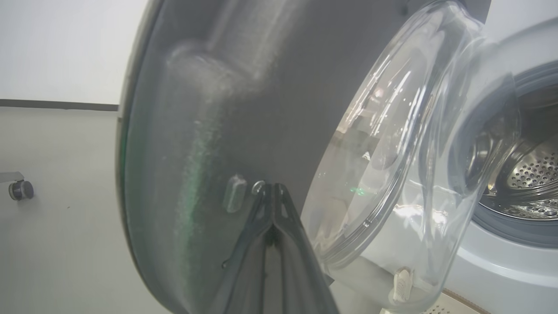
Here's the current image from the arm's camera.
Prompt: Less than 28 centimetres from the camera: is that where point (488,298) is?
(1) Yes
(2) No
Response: 2

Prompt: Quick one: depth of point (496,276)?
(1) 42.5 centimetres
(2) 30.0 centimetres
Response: 1

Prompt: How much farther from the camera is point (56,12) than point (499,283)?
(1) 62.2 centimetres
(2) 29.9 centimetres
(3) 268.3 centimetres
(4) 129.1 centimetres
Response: 2

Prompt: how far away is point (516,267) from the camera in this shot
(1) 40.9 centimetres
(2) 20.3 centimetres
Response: 1

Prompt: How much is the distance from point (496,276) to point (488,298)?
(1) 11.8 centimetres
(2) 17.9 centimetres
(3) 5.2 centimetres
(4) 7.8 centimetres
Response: 3

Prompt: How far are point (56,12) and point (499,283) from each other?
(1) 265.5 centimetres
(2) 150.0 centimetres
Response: 2

